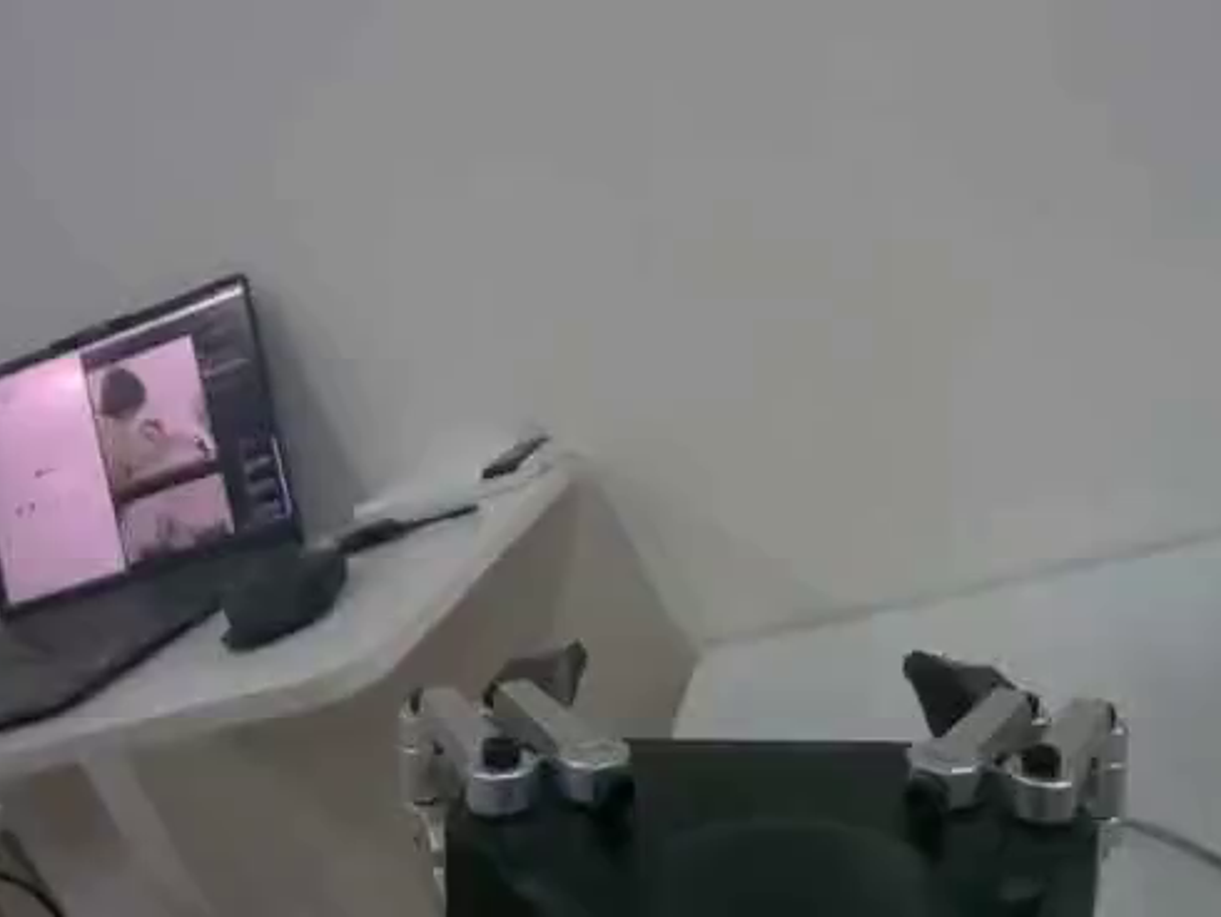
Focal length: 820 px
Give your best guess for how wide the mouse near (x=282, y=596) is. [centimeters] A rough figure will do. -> roughly 8 cm
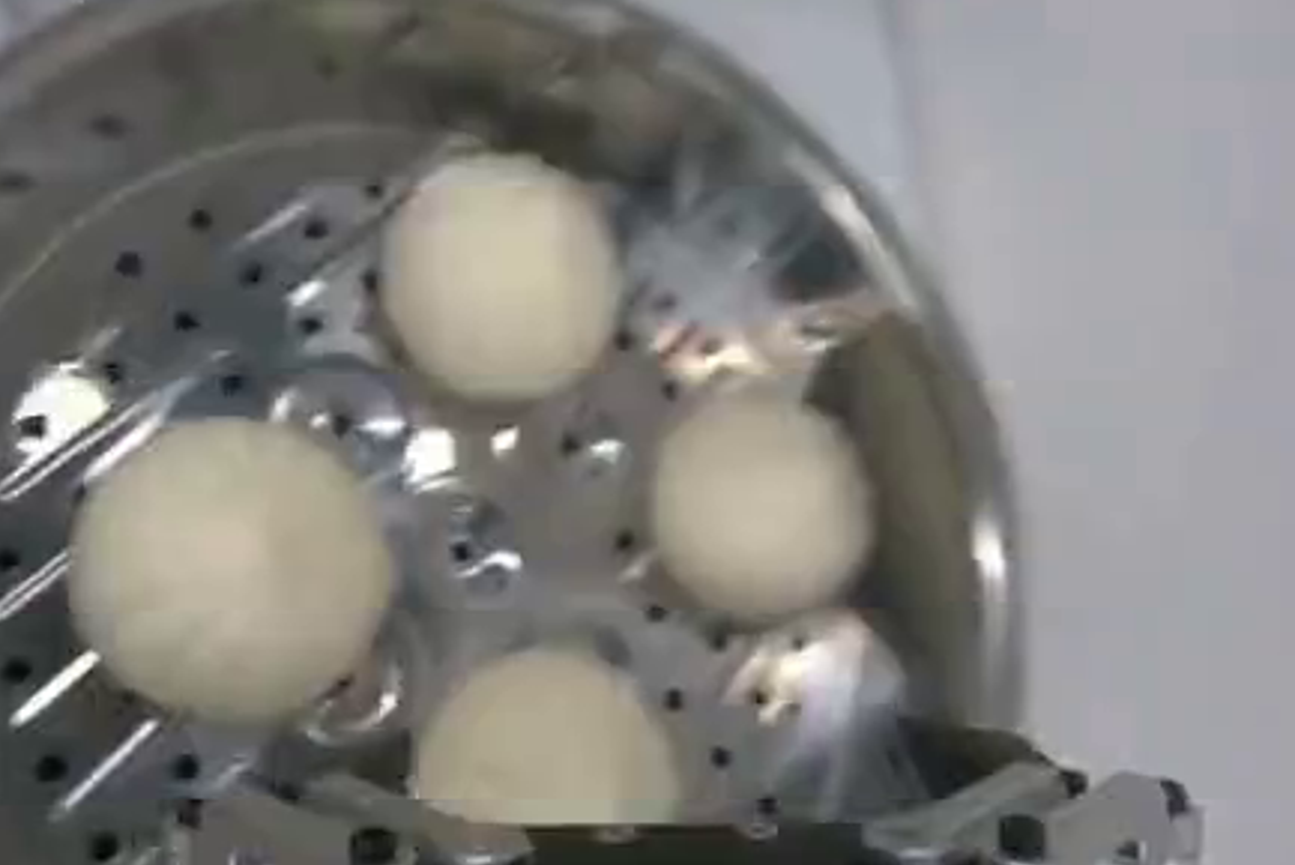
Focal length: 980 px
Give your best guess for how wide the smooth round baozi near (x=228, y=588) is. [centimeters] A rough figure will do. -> roughly 7 cm
